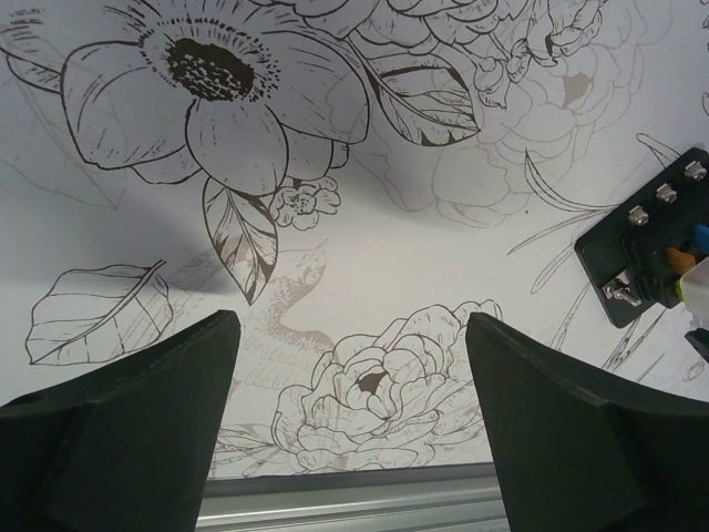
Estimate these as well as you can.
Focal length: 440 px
[request] Need depth of the fuse box located at (x=653, y=253) from the camera. (in inches) Roughly is fine.
[reply] 8
[request] how much behind the spot at (x=573, y=49) is the spot at (x=684, y=103)
(in inches) Roughly is fine.
[reply] 1
[request] In this image, is the spot at (x=634, y=121) over 10 inches away from the camera? Write 1 for yes and 0 for no.
[reply] 0
[request] How much distance separates the camera from the spot at (x=365, y=182), in inches? Roughly is fine.
[reply] 6
[request] Which has the lower depth value, the spot at (x=62, y=142) or the spot at (x=443, y=442)?
[reply] spot at (x=62, y=142)
[request] Work out how far the fuse box located at (x=653, y=253) is from the spot at (x=443, y=442). (in inches) Roughly is fine.
[reply] 6
